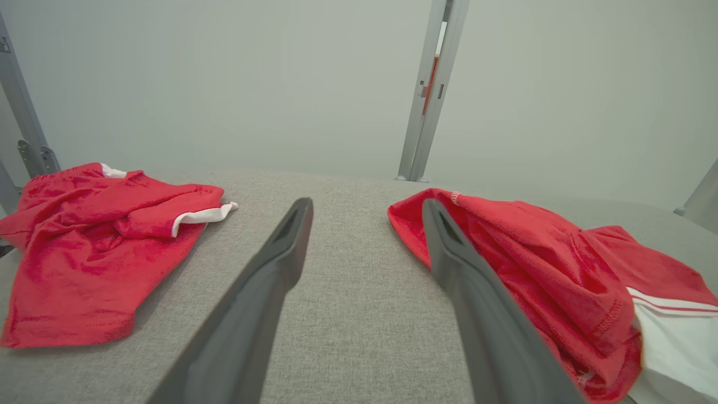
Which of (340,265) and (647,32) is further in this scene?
(647,32)

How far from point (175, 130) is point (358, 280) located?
0.71 metres

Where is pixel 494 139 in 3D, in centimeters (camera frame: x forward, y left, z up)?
(75.1, -37.7, 14.6)

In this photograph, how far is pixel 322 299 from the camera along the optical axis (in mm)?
236

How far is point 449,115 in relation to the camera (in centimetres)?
71.5

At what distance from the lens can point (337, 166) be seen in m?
0.77

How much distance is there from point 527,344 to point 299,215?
0.236 ft

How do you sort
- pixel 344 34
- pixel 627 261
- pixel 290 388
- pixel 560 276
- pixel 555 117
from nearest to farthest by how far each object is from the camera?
pixel 290 388, pixel 560 276, pixel 627 261, pixel 344 34, pixel 555 117

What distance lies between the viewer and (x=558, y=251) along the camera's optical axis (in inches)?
8.58

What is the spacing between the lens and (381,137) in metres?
0.74

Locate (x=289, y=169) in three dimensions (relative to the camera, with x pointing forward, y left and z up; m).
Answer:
(0.771, 0.194, 0.065)

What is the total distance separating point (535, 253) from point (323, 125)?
59.3 cm

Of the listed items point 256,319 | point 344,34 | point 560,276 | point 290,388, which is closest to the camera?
point 256,319

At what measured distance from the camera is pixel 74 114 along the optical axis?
0.68 metres

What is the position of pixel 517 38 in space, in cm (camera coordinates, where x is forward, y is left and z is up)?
(63.3, -37.7, 36.7)

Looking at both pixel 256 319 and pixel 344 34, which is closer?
pixel 256 319

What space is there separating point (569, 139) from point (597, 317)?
29.65 inches

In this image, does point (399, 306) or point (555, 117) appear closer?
point (399, 306)

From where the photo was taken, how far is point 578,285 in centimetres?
19.7

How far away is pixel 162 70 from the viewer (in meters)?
0.64

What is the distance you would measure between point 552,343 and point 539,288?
0.04m

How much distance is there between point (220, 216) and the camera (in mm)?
300

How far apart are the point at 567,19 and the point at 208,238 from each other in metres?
0.86
